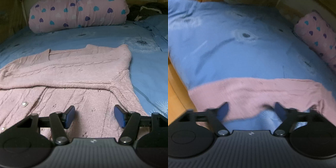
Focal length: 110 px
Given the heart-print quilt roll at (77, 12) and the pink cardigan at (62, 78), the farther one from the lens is the heart-print quilt roll.
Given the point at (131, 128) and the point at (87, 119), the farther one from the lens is the point at (87, 119).
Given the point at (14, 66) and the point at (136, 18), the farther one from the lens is the point at (136, 18).
